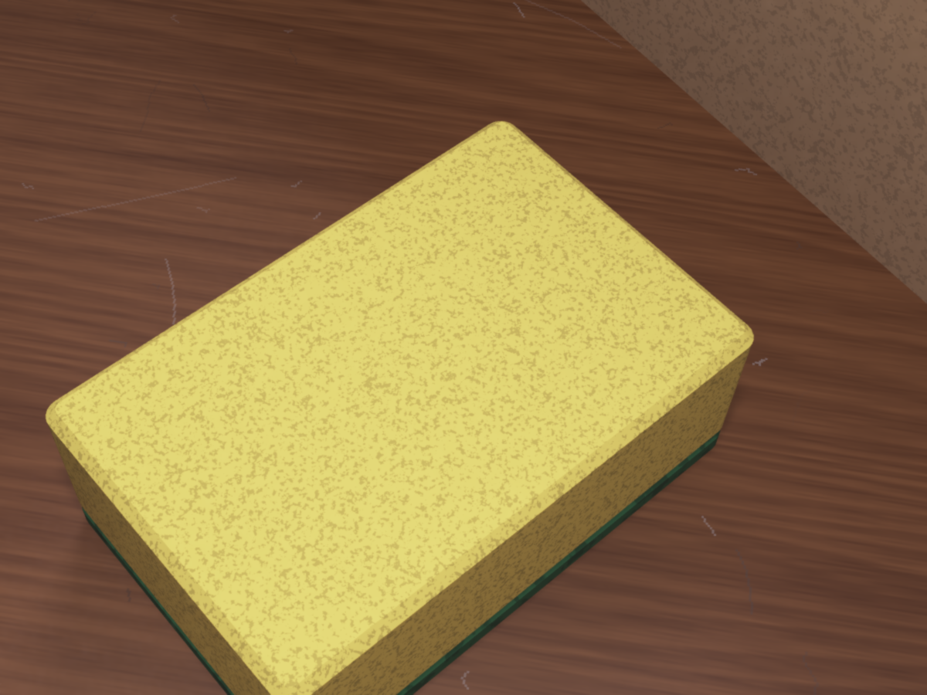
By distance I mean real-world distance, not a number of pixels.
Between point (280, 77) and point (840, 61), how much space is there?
0.13 meters

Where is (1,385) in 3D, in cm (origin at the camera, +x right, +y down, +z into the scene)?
(-9.5, 0.8, 29.6)

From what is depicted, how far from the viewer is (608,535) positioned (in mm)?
282

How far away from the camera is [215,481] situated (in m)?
0.24

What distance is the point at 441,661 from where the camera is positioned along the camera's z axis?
0.26 metres

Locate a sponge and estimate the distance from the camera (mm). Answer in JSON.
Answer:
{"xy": [402, 425], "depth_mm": 247}

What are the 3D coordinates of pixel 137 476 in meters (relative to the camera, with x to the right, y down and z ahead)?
(-0.054, 0.022, 0.240)

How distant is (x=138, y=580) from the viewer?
0.27 meters

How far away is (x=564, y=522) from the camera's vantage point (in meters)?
0.26

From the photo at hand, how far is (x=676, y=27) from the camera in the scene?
339 mm

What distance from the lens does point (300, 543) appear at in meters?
0.23

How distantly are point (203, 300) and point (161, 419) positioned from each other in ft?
0.22

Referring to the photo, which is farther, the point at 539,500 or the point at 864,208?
the point at 864,208

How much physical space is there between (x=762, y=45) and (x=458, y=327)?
4.27 inches

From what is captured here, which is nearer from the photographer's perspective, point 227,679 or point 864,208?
point 227,679

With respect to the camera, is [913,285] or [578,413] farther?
[913,285]

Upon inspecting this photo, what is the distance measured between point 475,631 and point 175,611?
0.05 meters

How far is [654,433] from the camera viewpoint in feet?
0.84
